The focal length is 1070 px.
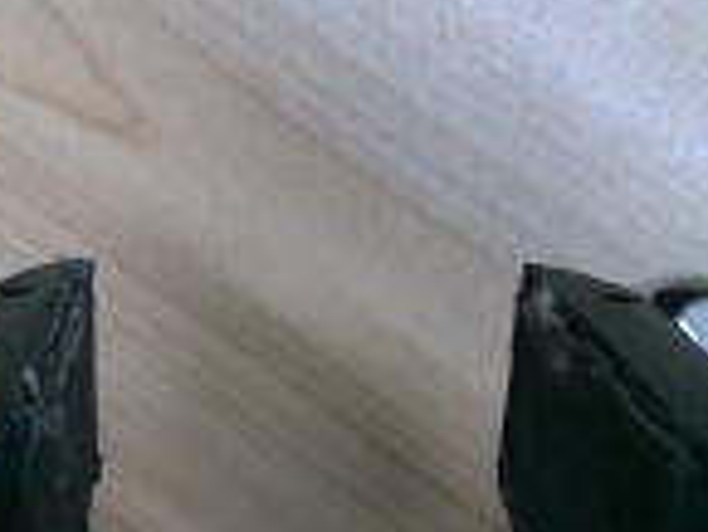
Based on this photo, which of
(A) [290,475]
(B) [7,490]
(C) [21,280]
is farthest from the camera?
(A) [290,475]

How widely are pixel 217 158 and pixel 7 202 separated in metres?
0.025

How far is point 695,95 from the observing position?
13.1 cm

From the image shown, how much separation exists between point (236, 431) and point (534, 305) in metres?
0.042

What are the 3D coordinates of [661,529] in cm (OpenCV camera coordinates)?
(2.1, 1.8, 7.5)

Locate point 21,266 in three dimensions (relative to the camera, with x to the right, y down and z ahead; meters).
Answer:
(-0.039, 0.000, 0.120)

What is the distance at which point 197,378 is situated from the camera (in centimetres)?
12.2

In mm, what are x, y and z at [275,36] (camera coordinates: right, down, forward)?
(-10, -27, 126)

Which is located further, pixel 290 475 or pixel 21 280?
pixel 290 475

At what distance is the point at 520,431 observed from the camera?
0.098 metres

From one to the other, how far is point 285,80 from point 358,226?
0.063 ft

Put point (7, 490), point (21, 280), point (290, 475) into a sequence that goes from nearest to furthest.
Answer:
point (7, 490), point (21, 280), point (290, 475)

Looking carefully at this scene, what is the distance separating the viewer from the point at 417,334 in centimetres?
12.5

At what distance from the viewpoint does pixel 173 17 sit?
125 mm

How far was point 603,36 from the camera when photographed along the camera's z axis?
131 mm

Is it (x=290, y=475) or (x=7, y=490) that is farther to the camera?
(x=290, y=475)

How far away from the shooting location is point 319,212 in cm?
12.5

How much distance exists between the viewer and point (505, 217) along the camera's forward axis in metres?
0.128

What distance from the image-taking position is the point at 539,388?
9.4 cm

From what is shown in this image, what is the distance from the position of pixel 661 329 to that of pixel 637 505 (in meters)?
0.017

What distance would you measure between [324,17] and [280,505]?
57mm

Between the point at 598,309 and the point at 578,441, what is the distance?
0.012 m
